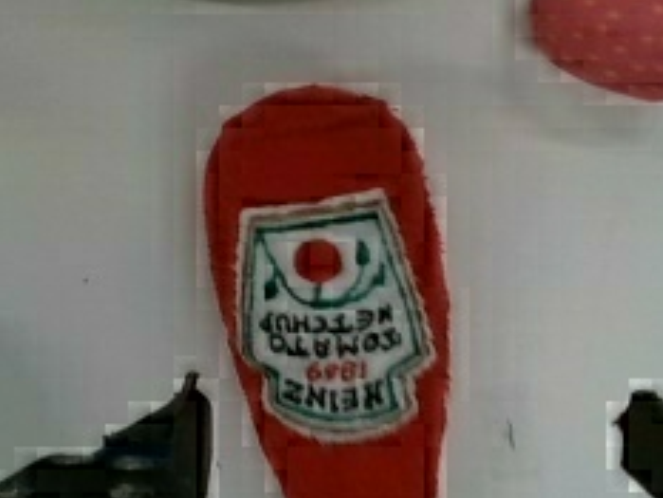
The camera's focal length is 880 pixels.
Estimate depth: the surface at (x=189, y=260). In cm, please. -> About 30 centimeters.
Estimate depth: the surface at (x=109, y=391). In cm, please. -> About 29 centimeters.
Estimate depth: the surface at (x=229, y=485). In cm, please. -> About 29 centimeters.
Estimate depth: the surface at (x=470, y=391). In cm, please. -> About 30 centimeters.
Estimate depth: the surface at (x=138, y=451). In cm, please. -> About 13 centimeters.
